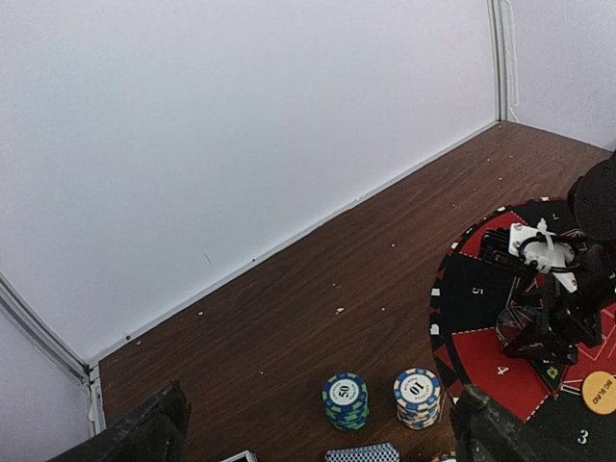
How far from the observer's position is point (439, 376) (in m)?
0.301

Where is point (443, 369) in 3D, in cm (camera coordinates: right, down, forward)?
(13.2, 13.4, 30.3)

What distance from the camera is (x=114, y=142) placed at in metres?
0.369

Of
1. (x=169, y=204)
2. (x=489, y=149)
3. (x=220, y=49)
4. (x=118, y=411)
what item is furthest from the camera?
(x=489, y=149)

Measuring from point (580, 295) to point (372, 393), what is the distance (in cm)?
22.3

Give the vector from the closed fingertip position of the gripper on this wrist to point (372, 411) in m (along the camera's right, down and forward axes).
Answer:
(0.055, 0.118, 0.197)

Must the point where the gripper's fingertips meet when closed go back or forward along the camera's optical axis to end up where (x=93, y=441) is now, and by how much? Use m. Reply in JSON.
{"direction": "back", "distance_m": 0.039}

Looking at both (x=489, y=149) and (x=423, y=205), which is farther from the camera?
(x=489, y=149)

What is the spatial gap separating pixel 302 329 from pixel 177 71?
38.6 cm

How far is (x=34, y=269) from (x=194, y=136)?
32.1cm

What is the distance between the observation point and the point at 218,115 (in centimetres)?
43.5

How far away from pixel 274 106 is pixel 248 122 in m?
0.050

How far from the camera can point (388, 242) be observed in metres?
0.491

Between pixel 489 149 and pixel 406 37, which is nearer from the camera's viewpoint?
pixel 406 37

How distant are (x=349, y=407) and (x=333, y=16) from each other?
0.559 m

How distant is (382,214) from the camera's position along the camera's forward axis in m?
0.554

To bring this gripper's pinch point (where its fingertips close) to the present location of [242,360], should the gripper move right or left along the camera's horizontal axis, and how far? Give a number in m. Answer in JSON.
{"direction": "left", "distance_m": 0.094}

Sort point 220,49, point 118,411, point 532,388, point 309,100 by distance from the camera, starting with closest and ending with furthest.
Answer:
1. point 532,388
2. point 118,411
3. point 220,49
4. point 309,100

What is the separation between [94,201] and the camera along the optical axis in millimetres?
381

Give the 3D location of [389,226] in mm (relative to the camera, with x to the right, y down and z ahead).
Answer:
(119, -23, 522)

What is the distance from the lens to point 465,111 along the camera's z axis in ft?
2.361

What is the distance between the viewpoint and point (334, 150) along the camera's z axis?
56.5cm

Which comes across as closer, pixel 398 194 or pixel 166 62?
pixel 166 62

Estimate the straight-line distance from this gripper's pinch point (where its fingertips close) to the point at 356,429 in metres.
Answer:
0.228

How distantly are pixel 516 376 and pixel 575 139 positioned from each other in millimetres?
737

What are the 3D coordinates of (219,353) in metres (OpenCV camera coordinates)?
(-0.127, 0.148, 0.394)

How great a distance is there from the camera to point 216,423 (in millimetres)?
313
